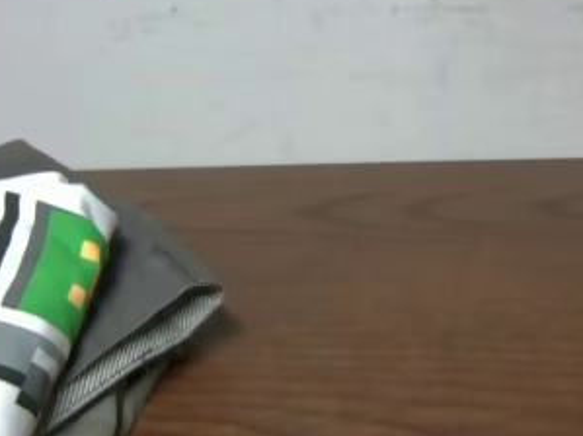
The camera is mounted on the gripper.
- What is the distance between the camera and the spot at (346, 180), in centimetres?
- around 58.8 centimetres
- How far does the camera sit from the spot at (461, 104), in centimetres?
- around 58.0 centimetres
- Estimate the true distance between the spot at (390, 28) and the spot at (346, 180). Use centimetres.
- around 13.9 centimetres
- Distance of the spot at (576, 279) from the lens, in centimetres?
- around 41.5 centimetres
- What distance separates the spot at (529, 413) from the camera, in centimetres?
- around 31.2 centimetres
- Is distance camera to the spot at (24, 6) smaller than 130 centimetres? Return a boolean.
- true
